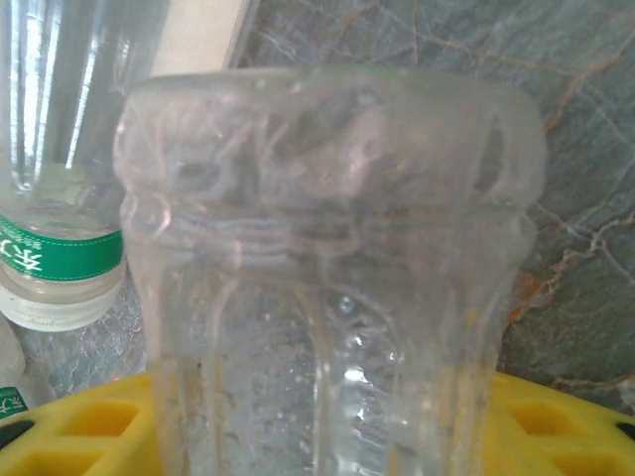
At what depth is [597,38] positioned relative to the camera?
0.223 ft

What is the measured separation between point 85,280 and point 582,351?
0.139 m

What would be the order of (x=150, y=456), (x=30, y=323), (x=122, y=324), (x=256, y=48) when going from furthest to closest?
(x=122, y=324)
(x=30, y=323)
(x=256, y=48)
(x=150, y=456)

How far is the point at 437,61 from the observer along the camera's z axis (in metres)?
0.083

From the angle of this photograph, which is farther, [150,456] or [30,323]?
[30,323]

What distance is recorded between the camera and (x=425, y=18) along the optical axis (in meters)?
0.083

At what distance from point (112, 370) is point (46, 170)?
0.453ft

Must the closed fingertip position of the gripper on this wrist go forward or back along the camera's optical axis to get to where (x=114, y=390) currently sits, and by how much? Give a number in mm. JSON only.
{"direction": "back", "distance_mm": 19}

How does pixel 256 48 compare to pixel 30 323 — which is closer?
pixel 256 48

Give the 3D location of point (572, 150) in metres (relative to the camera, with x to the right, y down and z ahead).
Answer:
(0.048, -0.016, 0.073)

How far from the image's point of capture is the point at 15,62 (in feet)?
0.232

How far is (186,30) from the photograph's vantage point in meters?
0.122

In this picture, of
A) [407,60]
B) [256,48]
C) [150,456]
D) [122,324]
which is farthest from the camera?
[122,324]

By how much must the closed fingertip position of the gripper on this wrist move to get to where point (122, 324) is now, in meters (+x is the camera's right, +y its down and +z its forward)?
(-0.092, 0.006, 0.083)

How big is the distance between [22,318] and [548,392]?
0.157 metres

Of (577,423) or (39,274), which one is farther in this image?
(39,274)

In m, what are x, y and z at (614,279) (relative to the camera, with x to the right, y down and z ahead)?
(0.056, 0.008, 0.073)

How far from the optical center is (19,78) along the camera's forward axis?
7.3 centimetres

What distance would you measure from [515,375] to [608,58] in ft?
0.216

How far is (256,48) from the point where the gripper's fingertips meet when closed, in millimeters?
91

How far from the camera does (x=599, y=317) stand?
7.5cm

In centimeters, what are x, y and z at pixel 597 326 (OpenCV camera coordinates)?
(5.5, 1.8, 7.6)

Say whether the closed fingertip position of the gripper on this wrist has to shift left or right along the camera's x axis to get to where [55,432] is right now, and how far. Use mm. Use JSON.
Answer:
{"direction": "left", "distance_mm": 43}

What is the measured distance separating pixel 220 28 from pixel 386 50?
0.055 meters

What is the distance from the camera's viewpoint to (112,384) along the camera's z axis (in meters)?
0.077

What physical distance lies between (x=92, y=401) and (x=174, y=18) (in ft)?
0.373

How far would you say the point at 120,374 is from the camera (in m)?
0.186
